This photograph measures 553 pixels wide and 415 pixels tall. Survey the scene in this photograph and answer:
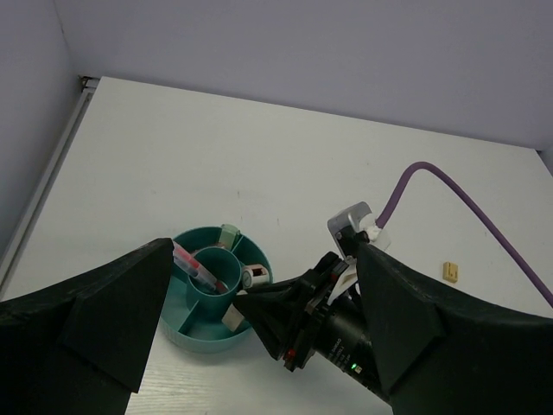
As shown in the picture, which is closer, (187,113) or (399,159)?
(187,113)

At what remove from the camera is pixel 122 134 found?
62.4cm

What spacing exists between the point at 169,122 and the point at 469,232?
0.639 m

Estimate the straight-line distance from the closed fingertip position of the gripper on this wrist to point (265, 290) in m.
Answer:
0.212

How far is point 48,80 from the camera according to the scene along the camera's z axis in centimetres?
58.5

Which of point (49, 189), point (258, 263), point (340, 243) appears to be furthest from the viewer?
point (49, 189)

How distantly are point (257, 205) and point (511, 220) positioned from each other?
0.558 meters

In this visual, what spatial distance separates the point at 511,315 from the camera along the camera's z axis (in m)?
0.070

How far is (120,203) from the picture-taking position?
1.788 feet

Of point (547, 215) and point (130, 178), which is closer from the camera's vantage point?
point (130, 178)

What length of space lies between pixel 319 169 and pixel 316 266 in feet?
1.308

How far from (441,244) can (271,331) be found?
452mm

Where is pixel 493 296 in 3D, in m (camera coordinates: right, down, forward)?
(0.390, 0.155, 0.603)

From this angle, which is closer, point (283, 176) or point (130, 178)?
point (130, 178)

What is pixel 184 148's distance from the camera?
0.639 meters

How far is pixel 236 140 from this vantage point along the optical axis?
680 mm

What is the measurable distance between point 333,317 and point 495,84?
73.4 cm

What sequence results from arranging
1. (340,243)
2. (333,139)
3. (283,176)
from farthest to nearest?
(333,139)
(283,176)
(340,243)

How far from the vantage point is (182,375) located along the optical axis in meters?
0.429

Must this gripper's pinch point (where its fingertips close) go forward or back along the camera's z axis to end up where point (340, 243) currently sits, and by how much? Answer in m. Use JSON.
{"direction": "forward", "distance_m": 0.119}

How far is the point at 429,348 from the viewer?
78 mm

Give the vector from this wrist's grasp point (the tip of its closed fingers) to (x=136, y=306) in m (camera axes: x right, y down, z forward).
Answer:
(-0.041, 0.015, -0.036)

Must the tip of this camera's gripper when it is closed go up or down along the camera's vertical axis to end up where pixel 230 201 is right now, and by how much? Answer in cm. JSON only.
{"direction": "up", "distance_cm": 3.2}

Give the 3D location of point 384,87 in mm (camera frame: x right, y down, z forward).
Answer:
(238, -272, 747)

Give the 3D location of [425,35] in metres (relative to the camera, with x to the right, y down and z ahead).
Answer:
(0.288, -0.338, 0.649)

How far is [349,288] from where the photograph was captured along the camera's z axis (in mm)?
296

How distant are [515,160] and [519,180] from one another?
75 mm
